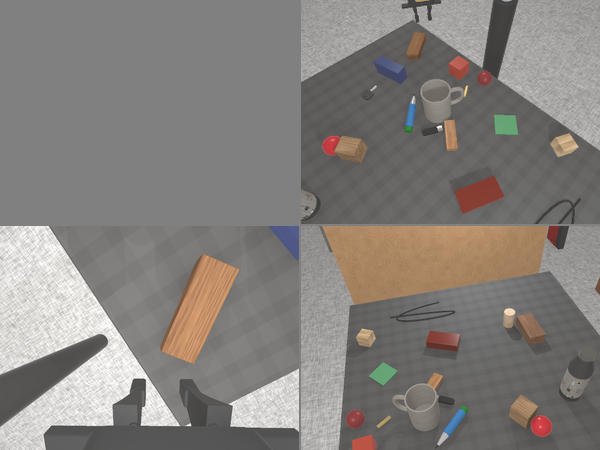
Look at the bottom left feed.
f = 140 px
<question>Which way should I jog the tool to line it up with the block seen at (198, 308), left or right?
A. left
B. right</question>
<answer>B. right</answer>
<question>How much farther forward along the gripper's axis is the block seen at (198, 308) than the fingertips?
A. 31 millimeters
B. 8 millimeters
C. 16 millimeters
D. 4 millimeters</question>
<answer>A. 31 millimeters</answer>
